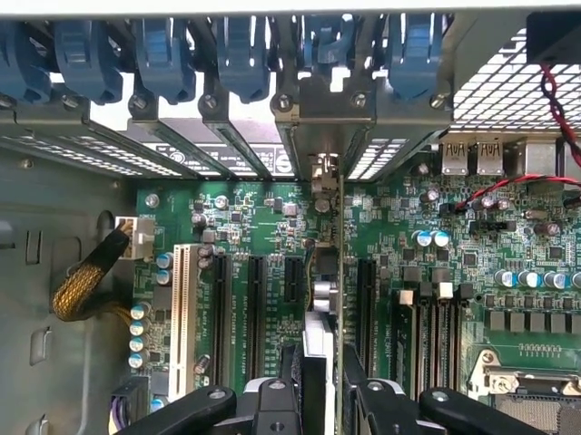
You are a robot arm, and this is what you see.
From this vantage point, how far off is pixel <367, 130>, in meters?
0.103 m

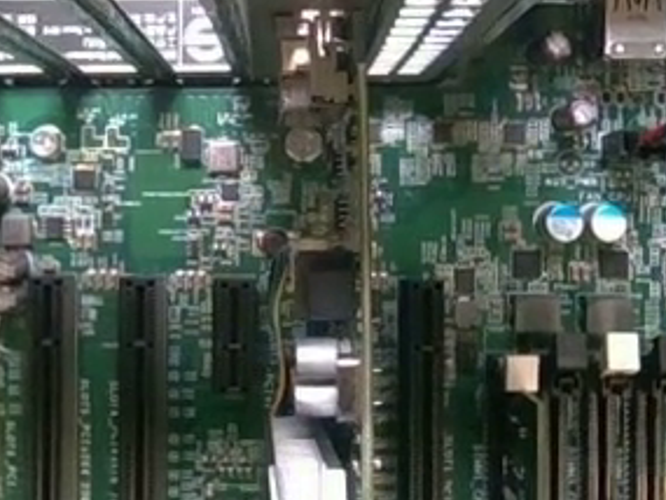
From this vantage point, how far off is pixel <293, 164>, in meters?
0.208 m

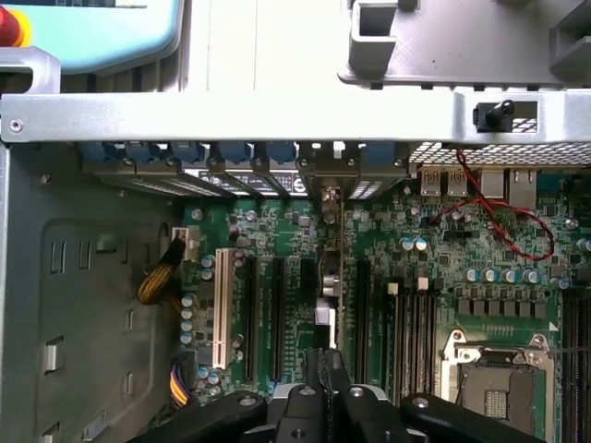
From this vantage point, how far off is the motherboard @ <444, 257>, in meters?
0.262 m

